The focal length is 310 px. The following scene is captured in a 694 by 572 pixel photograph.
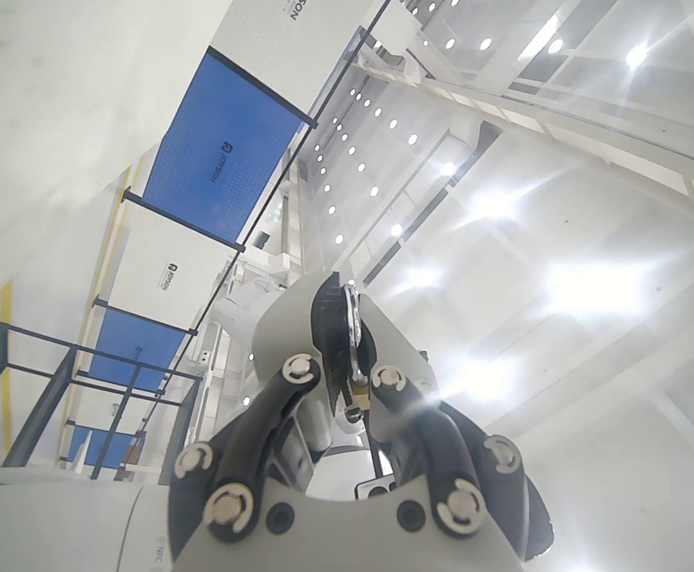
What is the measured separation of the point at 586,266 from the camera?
14.360 ft

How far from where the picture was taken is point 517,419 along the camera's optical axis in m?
4.299

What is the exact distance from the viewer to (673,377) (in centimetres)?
309.2

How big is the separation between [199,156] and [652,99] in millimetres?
5941

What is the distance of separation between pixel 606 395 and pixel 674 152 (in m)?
3.258

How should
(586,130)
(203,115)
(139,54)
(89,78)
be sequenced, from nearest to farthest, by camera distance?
(89,78), (139,54), (203,115), (586,130)

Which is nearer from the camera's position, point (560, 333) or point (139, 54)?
point (139, 54)

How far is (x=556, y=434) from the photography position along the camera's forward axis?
3817 millimetres

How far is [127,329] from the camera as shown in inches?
159.23

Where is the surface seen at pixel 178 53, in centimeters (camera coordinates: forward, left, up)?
(35.1, 18.9, 26.0)

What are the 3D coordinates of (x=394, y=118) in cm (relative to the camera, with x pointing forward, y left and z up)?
(935.6, -140.4, 500.1)

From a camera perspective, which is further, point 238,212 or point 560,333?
point 560,333

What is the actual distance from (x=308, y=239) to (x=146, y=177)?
710.1 cm

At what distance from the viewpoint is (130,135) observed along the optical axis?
0.343 meters

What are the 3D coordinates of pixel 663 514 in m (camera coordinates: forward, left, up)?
(2.656, -3.330, -2.396)

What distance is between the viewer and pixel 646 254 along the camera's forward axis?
3.818 meters

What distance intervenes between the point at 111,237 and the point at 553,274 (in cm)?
595.1

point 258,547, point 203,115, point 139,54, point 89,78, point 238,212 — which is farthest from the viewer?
point 238,212

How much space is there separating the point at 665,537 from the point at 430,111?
9373 mm

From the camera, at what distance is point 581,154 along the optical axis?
503.8 centimetres

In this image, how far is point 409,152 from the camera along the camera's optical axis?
327.87 inches

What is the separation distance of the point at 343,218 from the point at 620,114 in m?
6.557

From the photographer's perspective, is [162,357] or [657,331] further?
[162,357]
